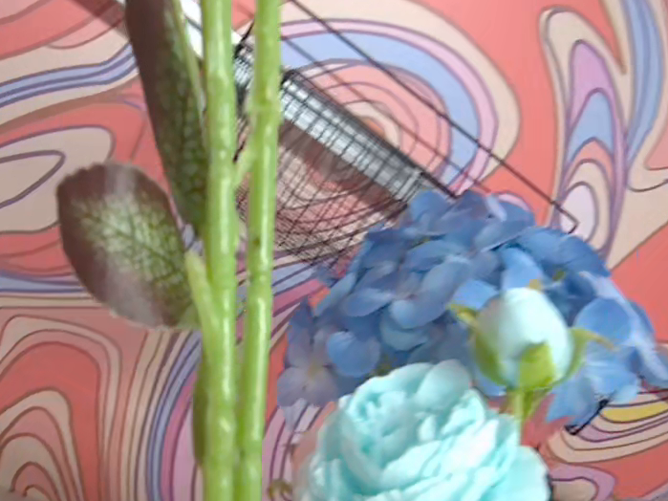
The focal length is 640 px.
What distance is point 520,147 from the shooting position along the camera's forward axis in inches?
26.76

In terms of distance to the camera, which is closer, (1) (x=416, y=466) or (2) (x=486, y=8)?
(1) (x=416, y=466)

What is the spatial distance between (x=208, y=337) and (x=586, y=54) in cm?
66.5

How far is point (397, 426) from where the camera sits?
203mm

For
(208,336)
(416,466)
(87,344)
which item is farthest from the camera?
(87,344)

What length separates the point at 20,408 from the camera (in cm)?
58.8

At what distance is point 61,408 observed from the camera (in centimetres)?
60.3

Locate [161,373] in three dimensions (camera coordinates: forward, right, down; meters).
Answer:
(0.630, -0.178, 0.118)

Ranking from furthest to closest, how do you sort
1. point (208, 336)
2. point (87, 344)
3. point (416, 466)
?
point (87, 344), point (416, 466), point (208, 336)

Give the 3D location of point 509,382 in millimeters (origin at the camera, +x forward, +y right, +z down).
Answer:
(211, 52, 39)

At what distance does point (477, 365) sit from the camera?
0.740 ft

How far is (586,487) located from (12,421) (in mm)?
698

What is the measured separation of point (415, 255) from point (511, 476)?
10.2cm

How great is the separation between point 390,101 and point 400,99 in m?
0.010

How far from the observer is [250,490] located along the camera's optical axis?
7.9cm

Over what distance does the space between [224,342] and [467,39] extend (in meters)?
0.592

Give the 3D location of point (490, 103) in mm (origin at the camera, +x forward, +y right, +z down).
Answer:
(654, 141, -129)

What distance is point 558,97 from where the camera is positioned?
67.5 cm

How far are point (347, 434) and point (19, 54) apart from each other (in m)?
0.445

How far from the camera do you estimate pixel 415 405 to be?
20.4 centimetres

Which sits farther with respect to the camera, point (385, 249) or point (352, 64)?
point (352, 64)

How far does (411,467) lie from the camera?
7.55 inches
